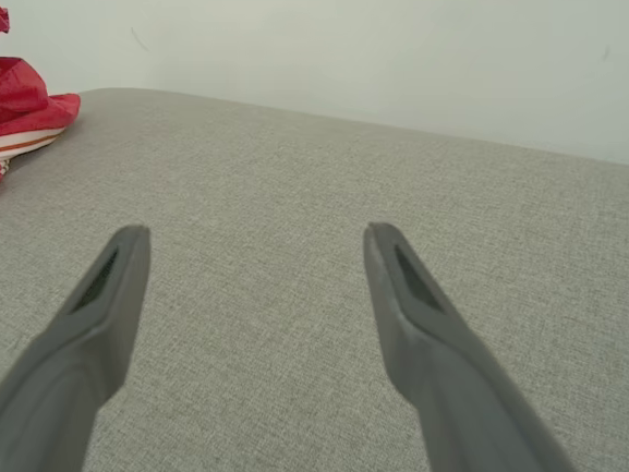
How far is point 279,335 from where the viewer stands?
24.2cm

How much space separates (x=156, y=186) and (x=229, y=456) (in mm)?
201

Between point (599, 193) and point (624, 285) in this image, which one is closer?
point (624, 285)

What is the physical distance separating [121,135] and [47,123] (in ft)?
0.19

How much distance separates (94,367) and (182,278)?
19.9cm

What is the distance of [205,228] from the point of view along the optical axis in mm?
307

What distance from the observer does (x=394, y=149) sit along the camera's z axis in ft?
1.27

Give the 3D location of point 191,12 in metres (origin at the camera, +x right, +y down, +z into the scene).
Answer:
(-0.144, -0.262, 0.597)

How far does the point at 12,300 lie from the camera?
27.5 cm

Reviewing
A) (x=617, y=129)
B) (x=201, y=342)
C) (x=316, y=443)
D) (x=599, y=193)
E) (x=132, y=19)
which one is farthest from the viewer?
(x=132, y=19)

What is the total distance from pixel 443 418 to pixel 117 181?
1.084ft

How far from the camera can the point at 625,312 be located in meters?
0.24

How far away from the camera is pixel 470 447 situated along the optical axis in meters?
0.07

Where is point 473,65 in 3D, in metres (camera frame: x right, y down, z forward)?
(0.146, -0.156, 0.491)

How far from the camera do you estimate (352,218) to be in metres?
0.31

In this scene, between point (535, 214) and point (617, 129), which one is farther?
point (617, 129)

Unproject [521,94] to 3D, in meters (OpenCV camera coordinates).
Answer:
(0.185, -0.128, 0.486)

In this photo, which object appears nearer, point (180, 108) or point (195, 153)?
point (195, 153)

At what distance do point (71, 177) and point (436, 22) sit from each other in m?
0.34

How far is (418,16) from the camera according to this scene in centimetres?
48.7

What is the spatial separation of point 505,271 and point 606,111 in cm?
28.2

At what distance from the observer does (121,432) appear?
0.702ft

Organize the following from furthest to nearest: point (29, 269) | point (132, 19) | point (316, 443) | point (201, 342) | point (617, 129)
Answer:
point (132, 19) → point (617, 129) → point (29, 269) → point (201, 342) → point (316, 443)
